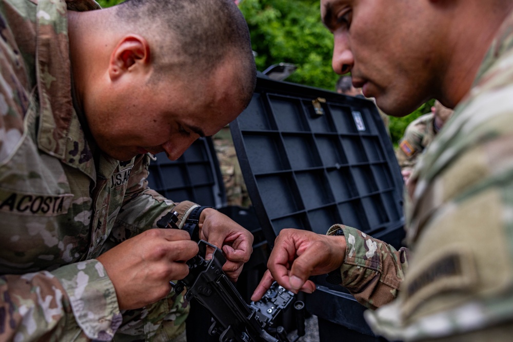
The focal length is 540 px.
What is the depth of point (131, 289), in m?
1.074
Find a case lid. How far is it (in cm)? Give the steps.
Pixel: (318, 162)
Edge pixels: (245, 110), (402, 222)
Size in pixels = √((402 − 245)² + (222 − 110)²) = 193 px
Physical size ≈ 62.3 cm
Depth = focal length × physical size / size in pixels = 540 × 62.3 / 193 = 174.3 cm
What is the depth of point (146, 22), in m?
1.112
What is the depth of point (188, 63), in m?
1.116
